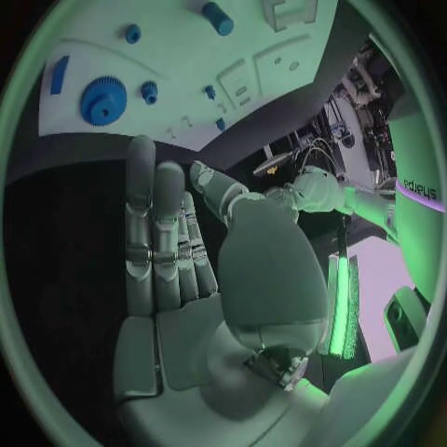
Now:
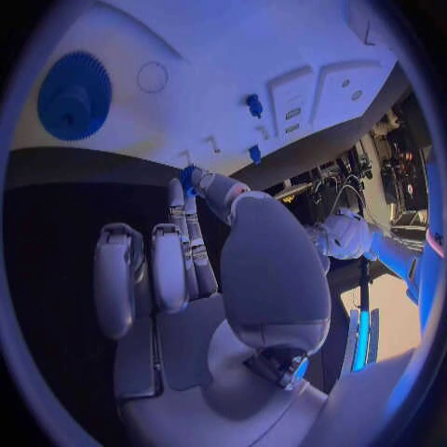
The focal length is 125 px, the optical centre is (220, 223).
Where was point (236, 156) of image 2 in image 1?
[206, 129]
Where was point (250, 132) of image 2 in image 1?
[212, 109]
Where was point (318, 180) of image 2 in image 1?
[298, 148]
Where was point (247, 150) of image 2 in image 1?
[214, 122]
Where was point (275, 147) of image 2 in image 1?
[237, 118]
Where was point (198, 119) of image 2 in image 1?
[176, 107]
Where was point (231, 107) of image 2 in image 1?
[196, 96]
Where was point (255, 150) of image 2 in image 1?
[221, 122]
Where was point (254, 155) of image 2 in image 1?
[221, 126]
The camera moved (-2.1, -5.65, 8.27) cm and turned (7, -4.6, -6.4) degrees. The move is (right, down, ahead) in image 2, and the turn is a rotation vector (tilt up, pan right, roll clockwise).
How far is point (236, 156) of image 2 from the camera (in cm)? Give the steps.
In image 1: (206, 129)
Lens distortion: too large to triangulate
Depth by eye ≈ 23.1 cm
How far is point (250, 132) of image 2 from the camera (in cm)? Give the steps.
In image 1: (212, 109)
Lens distortion: too large to triangulate
Depth by eye ≈ 16.8 cm
